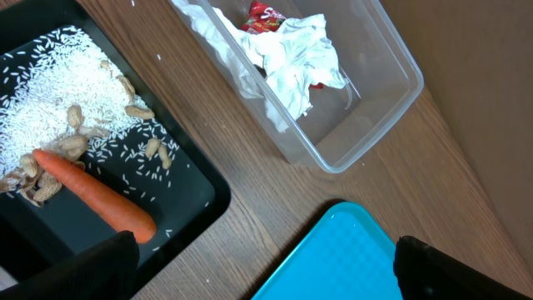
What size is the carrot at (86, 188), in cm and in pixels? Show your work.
Real span ≈ 13.8 cm
Endpoints: (34, 150), (152, 237)
Apparent span = √((152 - 34)² + (237 - 150)²) = 147 px
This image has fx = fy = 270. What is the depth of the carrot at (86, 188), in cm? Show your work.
Depth = focal length × real span / apparent span = 270 × 13.8 / 147 = 25.3 cm
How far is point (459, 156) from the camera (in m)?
0.492
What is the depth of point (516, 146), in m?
0.416
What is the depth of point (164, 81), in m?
0.319
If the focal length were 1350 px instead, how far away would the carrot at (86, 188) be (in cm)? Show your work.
Depth = focal length × real span / apparent span = 1350 × 13.8 / 147 = 126.7 cm
